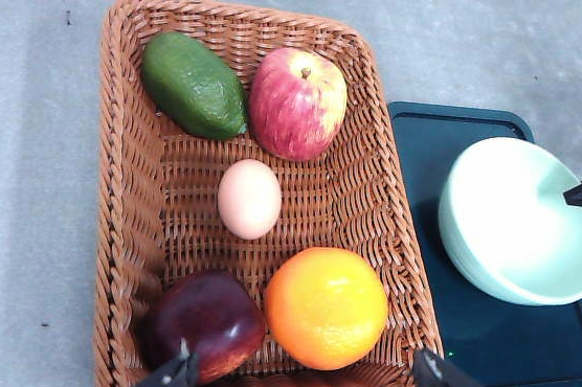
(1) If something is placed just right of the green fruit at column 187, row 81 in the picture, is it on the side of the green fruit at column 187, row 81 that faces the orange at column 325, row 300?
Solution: Yes.
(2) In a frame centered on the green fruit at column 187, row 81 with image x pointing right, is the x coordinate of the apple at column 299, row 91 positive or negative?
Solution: Positive.
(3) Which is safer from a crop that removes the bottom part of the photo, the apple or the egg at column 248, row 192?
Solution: The apple.
